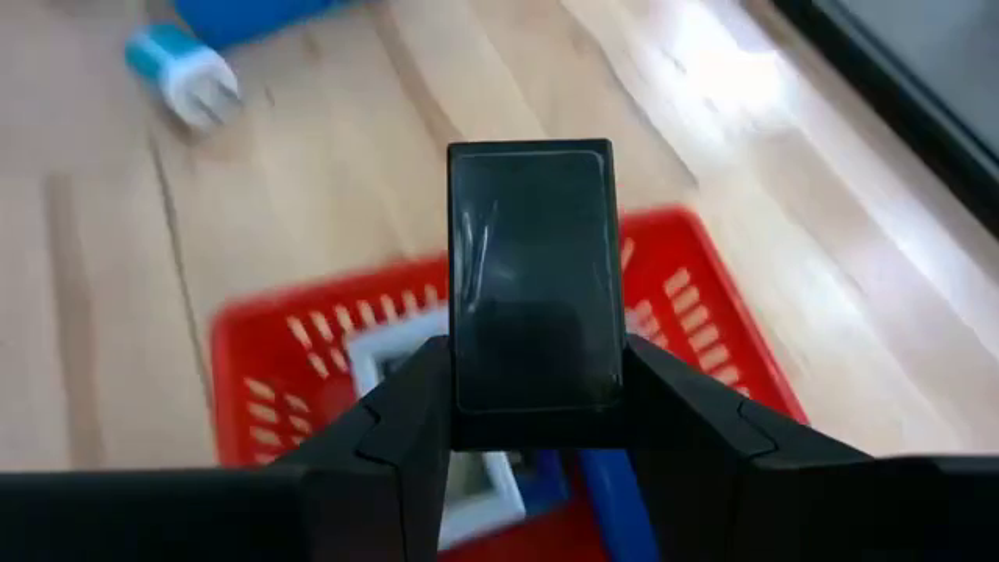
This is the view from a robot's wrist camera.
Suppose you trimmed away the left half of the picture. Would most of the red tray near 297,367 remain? no
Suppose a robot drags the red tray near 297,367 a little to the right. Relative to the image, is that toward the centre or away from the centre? toward the centre
